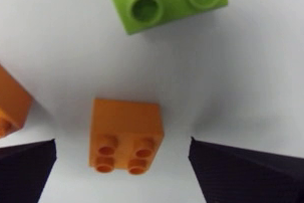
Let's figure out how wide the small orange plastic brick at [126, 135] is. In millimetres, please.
The small orange plastic brick at [126, 135]: about 30 millimetres.
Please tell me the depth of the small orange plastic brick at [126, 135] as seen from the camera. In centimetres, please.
Maybe 9.3 centimetres.
